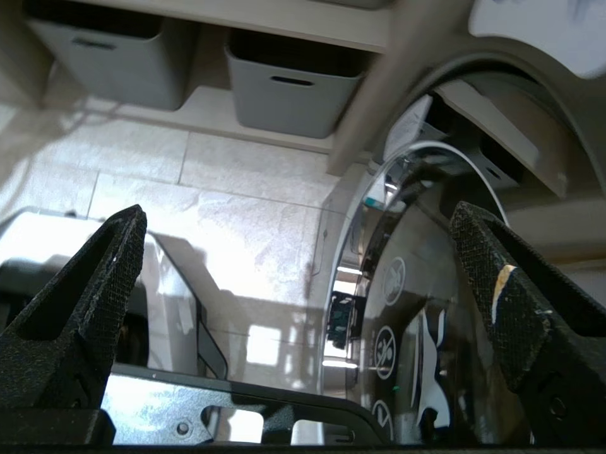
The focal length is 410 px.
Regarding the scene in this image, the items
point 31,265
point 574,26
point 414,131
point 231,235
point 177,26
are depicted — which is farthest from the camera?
point 231,235

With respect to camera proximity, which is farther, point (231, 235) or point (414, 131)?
point (231, 235)

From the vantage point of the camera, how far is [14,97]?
2.844ft

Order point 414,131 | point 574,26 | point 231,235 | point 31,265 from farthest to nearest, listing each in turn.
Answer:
point 231,235, point 31,265, point 414,131, point 574,26

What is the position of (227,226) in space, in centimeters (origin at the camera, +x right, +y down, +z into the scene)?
(-18.8, -0.3, 98.5)

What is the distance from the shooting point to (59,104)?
0.94 metres

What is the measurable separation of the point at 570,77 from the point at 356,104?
57.2 centimetres

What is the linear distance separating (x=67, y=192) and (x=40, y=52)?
0.33m

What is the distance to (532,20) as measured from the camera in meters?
0.25

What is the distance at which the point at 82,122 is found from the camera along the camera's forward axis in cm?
96.6

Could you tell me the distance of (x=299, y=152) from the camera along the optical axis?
3.381ft

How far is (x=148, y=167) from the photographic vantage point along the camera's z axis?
97.5 centimetres

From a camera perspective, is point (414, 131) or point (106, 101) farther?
point (106, 101)

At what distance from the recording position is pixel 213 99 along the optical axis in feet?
3.26

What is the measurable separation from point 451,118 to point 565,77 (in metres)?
0.15

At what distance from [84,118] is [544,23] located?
100.6cm

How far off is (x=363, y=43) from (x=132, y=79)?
0.48 metres

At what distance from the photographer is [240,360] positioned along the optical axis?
955 millimetres

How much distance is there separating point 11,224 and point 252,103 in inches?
20.53

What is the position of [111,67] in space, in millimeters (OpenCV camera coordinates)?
(-375, -313, 760)

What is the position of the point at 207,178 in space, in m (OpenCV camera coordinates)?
(-0.240, -0.121, 0.992)

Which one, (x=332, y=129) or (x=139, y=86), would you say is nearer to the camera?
(x=139, y=86)

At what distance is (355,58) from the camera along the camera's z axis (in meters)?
0.76
